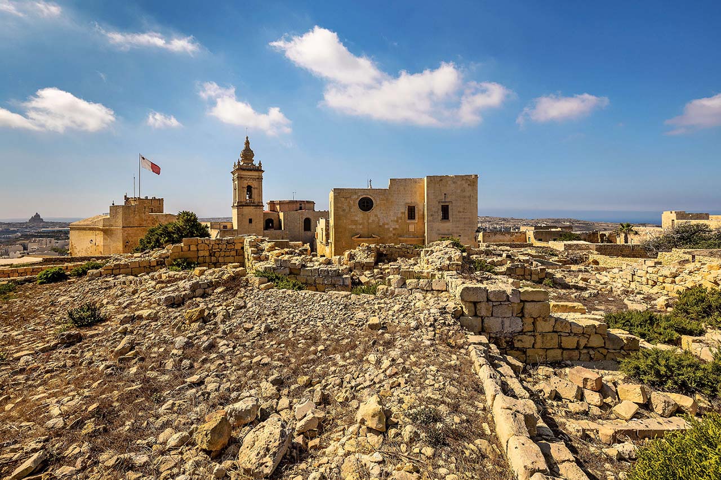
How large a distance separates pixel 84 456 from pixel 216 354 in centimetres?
195

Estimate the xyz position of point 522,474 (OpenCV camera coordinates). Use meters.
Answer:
(1.35, 1.96, 2.66)

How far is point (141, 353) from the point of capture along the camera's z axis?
5203 millimetres

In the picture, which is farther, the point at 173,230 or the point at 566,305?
the point at 173,230

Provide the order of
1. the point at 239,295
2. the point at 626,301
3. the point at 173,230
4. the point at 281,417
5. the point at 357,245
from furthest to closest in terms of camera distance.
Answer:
the point at 357,245 > the point at 173,230 > the point at 626,301 > the point at 239,295 > the point at 281,417

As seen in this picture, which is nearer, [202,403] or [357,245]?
[202,403]

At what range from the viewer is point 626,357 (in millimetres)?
5965

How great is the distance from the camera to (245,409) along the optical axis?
3451 mm

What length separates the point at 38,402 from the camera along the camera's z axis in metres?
4.00

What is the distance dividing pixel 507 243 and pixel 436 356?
23.6m

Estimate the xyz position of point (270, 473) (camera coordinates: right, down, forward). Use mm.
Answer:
(-784, 2027, 2771)

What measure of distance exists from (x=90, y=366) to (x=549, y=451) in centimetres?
628

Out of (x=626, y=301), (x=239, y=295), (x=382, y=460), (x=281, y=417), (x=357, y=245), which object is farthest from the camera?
(x=357, y=245)

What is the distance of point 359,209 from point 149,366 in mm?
18853

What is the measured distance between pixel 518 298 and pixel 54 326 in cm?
942

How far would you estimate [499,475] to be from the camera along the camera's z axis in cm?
280

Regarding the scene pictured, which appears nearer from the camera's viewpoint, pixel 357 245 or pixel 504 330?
pixel 504 330

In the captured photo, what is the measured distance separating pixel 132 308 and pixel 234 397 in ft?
16.0

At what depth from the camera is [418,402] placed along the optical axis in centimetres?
358

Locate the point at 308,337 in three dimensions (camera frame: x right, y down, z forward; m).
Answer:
(-0.89, 1.67, 5.46)

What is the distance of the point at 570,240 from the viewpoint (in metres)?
26.1

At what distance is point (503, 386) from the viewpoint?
4086 mm

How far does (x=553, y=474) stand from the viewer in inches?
110
